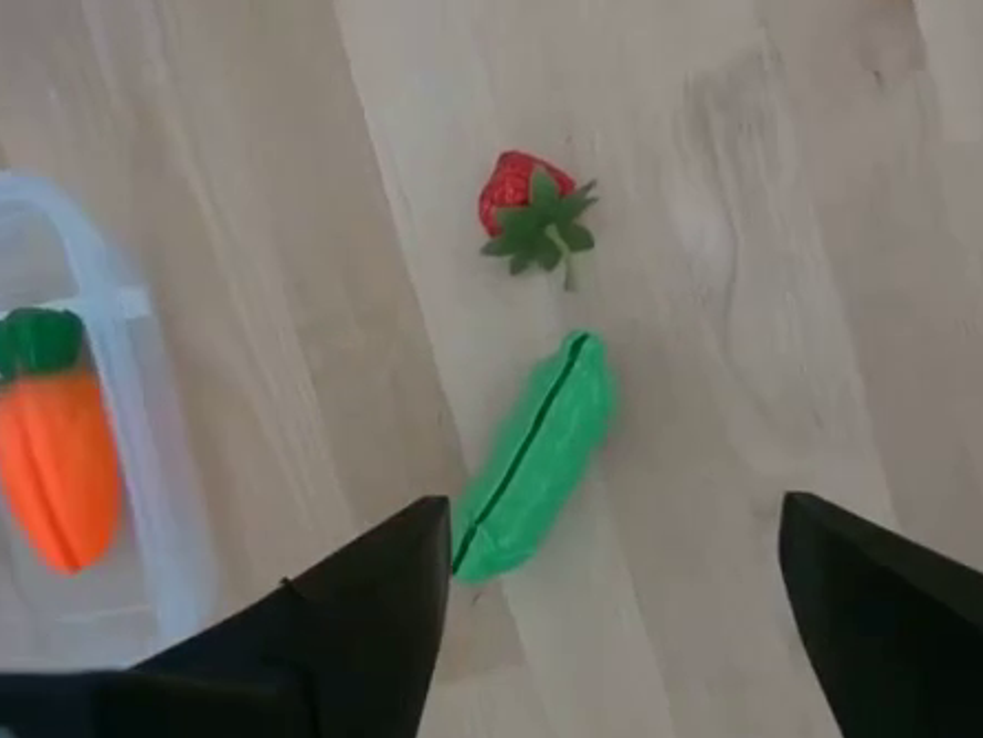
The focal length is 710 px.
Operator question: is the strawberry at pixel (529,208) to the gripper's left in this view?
Yes
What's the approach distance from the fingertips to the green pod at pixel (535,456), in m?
Around 0.119 meters to go.
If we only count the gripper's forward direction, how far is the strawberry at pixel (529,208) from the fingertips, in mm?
Close to 141 millimeters.
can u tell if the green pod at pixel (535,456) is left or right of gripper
I'd say left.
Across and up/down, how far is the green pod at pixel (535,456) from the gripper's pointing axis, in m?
Shift 0.014 meters to the left and 0.044 meters down.
